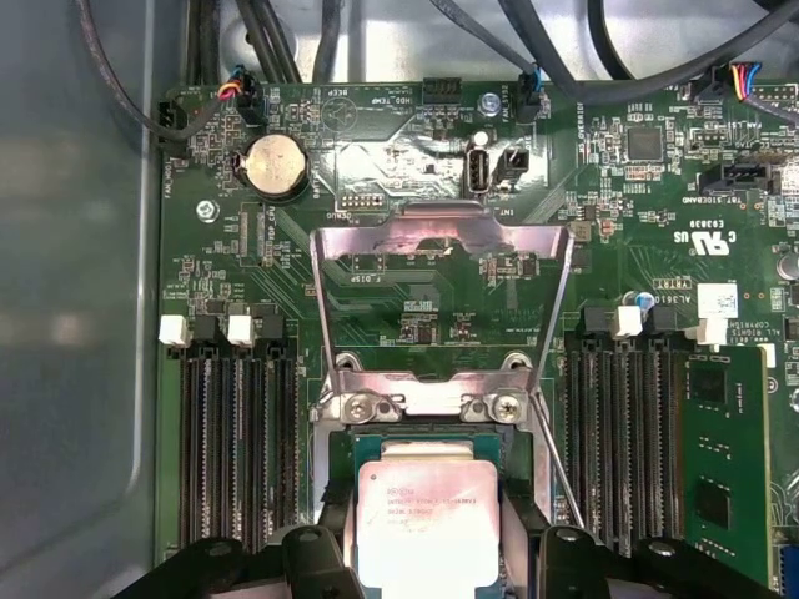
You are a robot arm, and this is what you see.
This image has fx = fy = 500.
<question>Find the depth of the chip at (644, 140). [cm] No need to be exact. Return JSON.</question>
<answer>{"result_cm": 16}</answer>
<question>How wide is the chip at (644, 140), so I know how far to open the claw? [cm] No need to be exact. Return JSON.</question>
<answer>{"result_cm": 1}</answer>
